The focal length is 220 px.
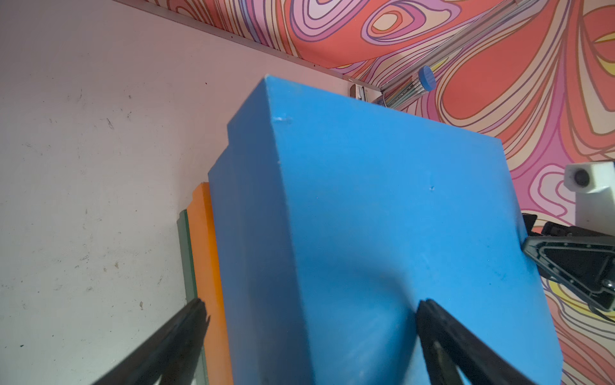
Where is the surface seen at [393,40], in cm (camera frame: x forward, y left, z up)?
(65.3, -25.8, 42.2)

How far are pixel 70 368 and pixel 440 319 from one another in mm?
413

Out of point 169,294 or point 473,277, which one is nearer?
point 473,277

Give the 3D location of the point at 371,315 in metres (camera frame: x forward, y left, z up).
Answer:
(0.085, -0.025, -0.047)

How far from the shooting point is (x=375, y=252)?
0.309ft

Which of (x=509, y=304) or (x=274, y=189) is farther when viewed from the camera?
(x=509, y=304)

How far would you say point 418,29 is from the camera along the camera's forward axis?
0.626 m

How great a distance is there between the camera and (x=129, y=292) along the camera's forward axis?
11.96 inches

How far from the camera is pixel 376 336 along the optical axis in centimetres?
8.5

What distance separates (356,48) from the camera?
2.131 feet

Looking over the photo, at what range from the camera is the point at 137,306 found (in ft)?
1.001

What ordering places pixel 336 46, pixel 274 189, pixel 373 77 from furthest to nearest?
pixel 373 77 → pixel 336 46 → pixel 274 189

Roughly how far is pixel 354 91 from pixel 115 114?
24.50 inches

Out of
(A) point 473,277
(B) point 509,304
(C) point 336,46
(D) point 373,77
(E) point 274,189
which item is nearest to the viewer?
(E) point 274,189

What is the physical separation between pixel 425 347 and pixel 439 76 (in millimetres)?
881

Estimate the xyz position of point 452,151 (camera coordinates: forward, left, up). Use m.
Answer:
(0.167, -0.112, 0.027)

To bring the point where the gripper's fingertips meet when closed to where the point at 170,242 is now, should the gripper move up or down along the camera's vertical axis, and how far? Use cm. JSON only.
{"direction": "down", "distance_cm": 2.9}

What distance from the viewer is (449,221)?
13.9cm

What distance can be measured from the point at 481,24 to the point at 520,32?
0.099m

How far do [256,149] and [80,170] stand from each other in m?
0.359

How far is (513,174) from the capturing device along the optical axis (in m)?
0.603

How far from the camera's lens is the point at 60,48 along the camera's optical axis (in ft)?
1.027

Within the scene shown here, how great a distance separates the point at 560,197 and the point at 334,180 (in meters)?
0.764

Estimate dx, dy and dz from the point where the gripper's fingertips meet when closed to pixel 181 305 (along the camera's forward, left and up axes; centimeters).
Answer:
(24.0, 19.8, -11.9)

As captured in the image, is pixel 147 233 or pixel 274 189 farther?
pixel 147 233

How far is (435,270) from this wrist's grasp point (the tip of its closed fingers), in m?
0.073

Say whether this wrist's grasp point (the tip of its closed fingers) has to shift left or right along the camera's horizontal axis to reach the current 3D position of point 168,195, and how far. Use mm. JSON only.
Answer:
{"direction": "left", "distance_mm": 230}
